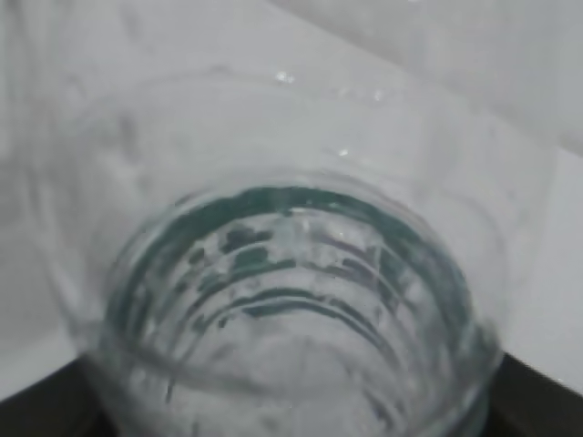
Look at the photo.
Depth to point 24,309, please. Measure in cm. Measured from the camera, point 24,309 is 22.8 cm away.
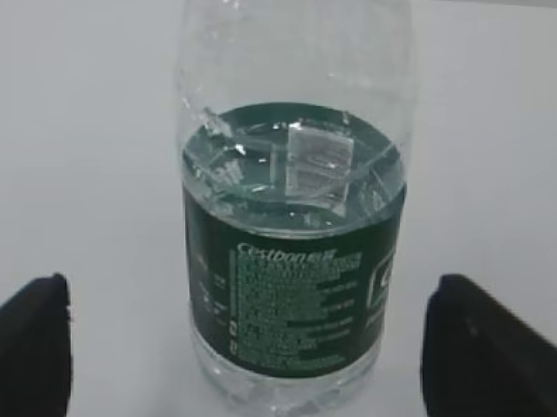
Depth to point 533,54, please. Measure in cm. Measured from the camera, point 533,54 is 39.1 cm away.
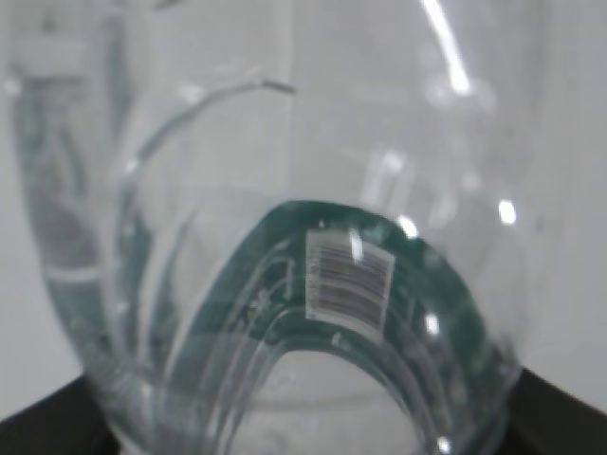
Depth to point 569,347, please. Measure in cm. Measured from the camera, point 569,347 is 26.6 cm away.
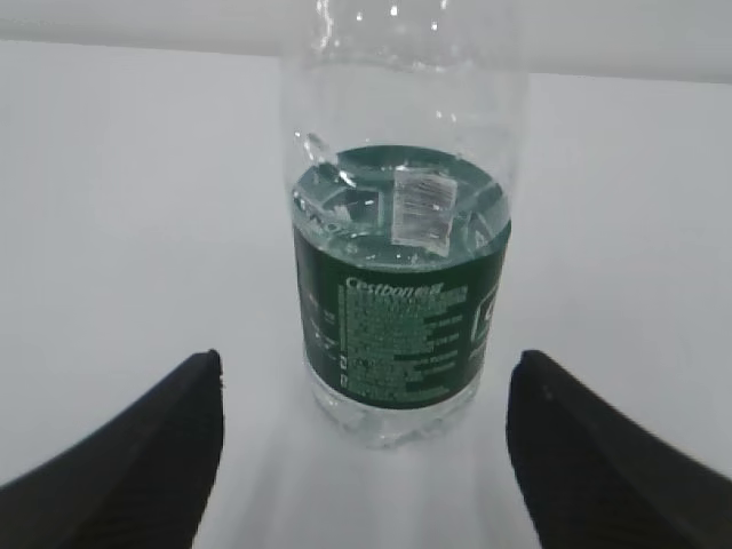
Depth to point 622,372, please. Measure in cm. Measured from the camera, point 622,372 is 20.7 cm away.
